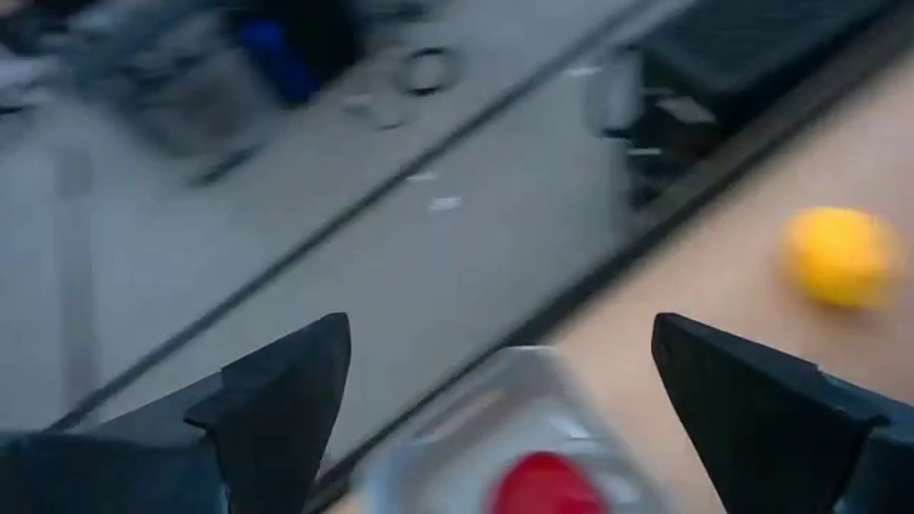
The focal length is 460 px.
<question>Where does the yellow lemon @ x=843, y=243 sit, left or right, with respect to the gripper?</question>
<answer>Right.</answer>
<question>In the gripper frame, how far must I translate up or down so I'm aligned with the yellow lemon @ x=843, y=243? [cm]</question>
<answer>3.0 centimetres down.</answer>
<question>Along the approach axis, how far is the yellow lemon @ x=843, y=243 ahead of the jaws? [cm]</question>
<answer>17.2 centimetres.</answer>
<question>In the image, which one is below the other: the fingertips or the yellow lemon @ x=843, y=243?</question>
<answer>The fingertips.</answer>
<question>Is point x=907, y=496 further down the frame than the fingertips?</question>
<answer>Yes.</answer>
